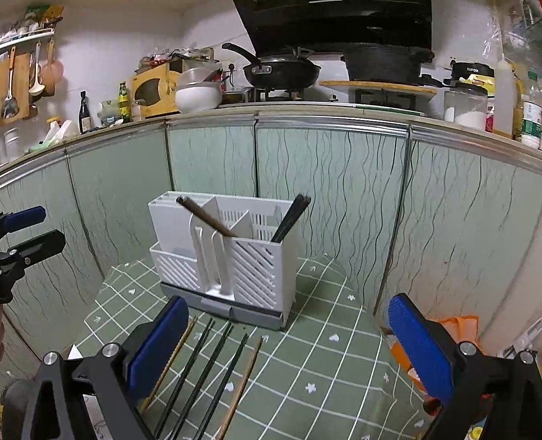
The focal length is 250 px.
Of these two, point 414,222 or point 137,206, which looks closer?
point 414,222

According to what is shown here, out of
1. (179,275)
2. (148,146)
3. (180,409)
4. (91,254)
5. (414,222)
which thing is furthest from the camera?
(148,146)

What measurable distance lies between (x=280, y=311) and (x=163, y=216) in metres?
0.238

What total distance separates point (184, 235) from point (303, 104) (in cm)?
53.3

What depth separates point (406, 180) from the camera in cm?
55.2

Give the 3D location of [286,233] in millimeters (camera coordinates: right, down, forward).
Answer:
(17, 16, 280)

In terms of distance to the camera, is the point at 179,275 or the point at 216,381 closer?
the point at 216,381

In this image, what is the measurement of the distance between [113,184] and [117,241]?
22.3 centimetres

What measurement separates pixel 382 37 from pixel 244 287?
44.49 inches

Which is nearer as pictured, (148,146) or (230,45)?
(230,45)

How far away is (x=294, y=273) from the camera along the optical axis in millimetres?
389

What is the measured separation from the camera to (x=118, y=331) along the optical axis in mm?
347

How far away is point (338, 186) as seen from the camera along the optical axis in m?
0.671

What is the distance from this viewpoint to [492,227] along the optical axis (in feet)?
1.498

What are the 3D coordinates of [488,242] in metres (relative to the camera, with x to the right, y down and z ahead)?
(0.583, 0.054, 0.474)

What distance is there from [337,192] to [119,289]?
0.605m

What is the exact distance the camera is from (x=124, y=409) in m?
0.041

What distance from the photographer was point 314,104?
0.671 meters

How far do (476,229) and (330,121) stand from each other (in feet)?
1.610

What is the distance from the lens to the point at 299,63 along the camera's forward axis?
80.2 cm

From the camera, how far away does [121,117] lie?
3.733 feet

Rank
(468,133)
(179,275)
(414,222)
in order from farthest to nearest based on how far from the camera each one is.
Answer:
(414,222) > (468,133) > (179,275)

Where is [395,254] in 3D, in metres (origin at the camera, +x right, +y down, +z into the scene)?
(0.354, 0.095, 0.641)
